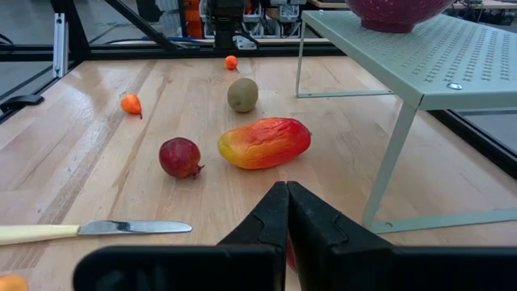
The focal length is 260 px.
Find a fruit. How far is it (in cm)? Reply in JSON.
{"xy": [264, 144], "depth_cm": 31.8}
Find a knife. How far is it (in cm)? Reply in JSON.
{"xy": [14, 234], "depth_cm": 24.6}
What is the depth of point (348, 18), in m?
0.38
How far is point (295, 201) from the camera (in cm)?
8.4
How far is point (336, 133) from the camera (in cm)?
41.5
